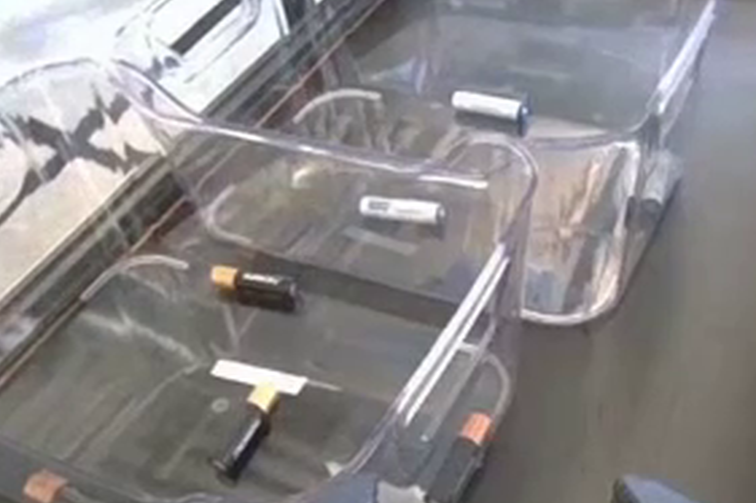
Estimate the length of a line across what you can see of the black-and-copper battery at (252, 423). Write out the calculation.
Physical size: about 4.3 cm
Edge pixels: (224, 474), (273, 387)
Size in the image = sqrt((273 - 224)^2 + (474 - 387)^2) = 100 px
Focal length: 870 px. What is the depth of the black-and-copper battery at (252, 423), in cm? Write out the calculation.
Depth = focal length * physical size / size in the image = 870 * 4.3 / 100 = 37.4 cm
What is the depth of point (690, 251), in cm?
41.1
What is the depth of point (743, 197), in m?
0.43
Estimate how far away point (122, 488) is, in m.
0.29
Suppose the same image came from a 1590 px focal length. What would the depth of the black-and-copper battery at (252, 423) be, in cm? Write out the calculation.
Depth = focal length * physical size / size in the image = 1590 * 4.3 / 100 = 68.4 cm
